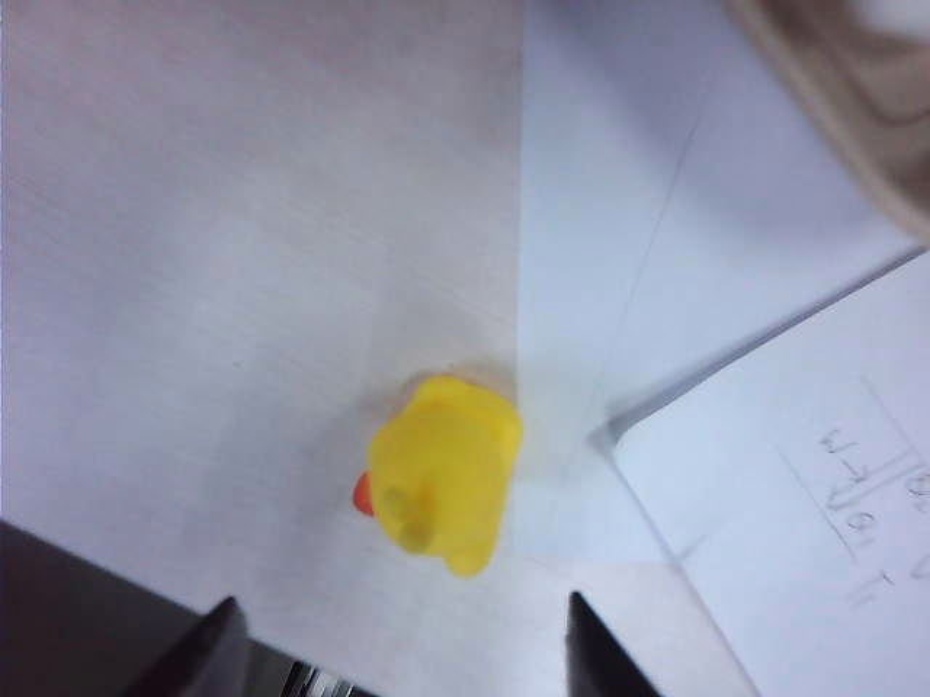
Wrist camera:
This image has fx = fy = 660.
Do you know how far the fingertips are from the yellow duck at pixel x=433, y=482? Reply in plain English.
The straight-line distance between the gripper tips and the yellow duck at pixel x=433, y=482 is 5.8 centimetres.

